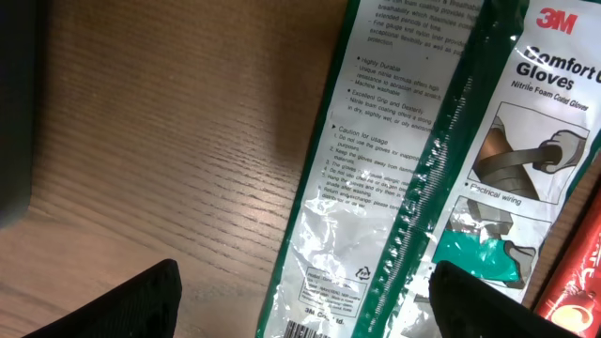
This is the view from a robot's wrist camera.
Q: Given 11 cm, is the point at 194,75 nearer the camera than that? Return a boolean.
A: false
Q: How far does the point at 19,27 lie from the point of view of this shot? No need to be exact. Reply in plain English.
A: Depth: 15 cm.
Q: Checking: how far is the point at 322,130 from my camera right now? No need to be exact. Reply in plain English.
A: 15 cm.
